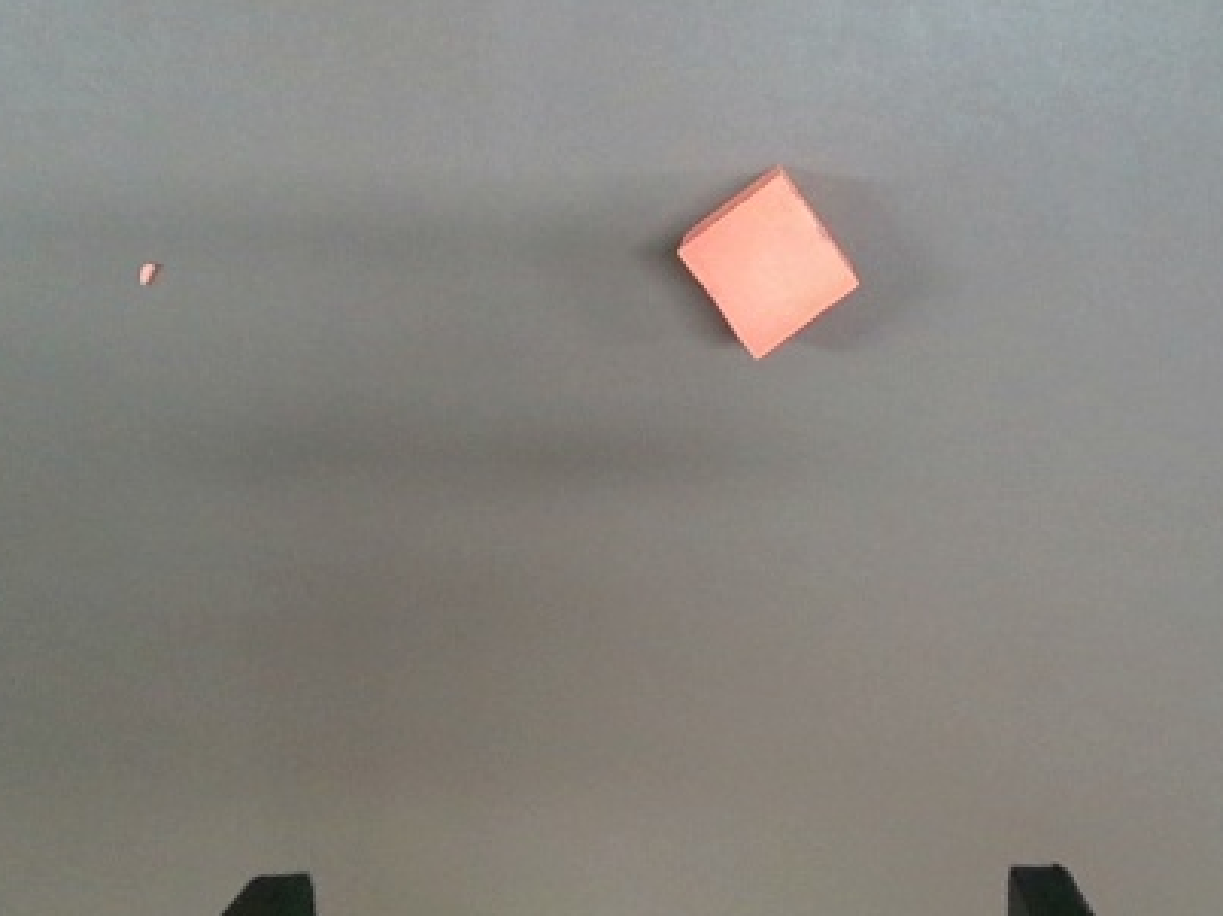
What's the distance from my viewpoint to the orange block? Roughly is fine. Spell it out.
fifty-four centimetres
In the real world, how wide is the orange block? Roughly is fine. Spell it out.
six centimetres
